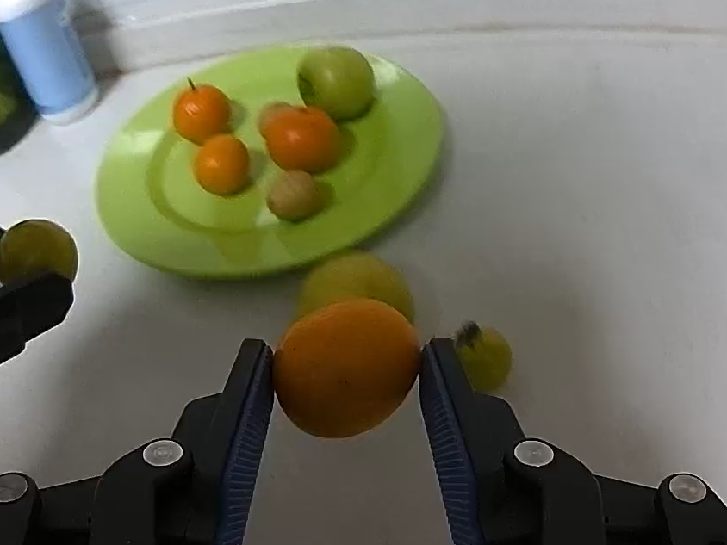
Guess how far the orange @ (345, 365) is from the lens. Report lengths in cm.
The camera is 10.8 centimetres from the orange @ (345, 365).
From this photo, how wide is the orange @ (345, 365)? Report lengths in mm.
I'd say 34 millimetres.
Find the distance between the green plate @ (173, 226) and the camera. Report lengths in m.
It's 0.292 metres away.
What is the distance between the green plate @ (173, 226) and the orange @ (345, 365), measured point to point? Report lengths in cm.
Around 20.9 centimetres.
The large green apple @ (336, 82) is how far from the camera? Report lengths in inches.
12.7 inches from the camera.
